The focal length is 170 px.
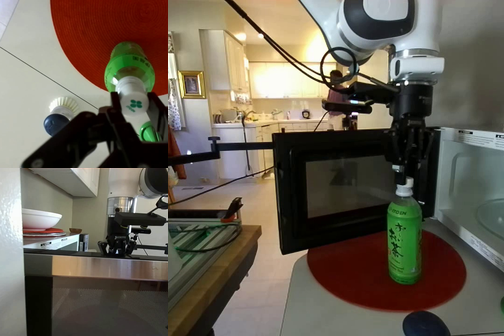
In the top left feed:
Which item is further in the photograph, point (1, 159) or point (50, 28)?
point (1, 159)

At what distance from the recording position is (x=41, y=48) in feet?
1.253

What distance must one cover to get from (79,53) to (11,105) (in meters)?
0.221

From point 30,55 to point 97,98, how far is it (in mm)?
178

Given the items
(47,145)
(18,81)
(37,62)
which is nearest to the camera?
(47,145)

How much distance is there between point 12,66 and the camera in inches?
16.08

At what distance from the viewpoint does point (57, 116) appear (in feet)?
1.171

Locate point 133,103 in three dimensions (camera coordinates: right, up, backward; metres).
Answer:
(0.048, -0.019, -0.161)

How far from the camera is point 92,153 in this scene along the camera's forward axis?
0.478 metres

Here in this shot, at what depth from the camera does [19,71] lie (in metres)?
0.411

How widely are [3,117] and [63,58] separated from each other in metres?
0.234

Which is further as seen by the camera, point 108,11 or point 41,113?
point 41,113

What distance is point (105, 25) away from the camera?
0.340 m

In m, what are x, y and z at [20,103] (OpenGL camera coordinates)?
(-0.156, -0.049, -0.445)

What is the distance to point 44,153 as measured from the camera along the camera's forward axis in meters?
0.088

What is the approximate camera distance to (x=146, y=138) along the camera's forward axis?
403mm

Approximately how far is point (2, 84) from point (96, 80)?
0.733 ft

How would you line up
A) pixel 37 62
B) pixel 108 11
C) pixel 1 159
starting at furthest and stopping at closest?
pixel 1 159
pixel 37 62
pixel 108 11

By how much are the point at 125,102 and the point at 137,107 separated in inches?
0.49

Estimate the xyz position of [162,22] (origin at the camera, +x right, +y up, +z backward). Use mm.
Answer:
(152, 120, -320)

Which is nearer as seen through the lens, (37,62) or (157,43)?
(157,43)

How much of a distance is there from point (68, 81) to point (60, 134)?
0.993ft

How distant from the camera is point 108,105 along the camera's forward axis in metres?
0.411
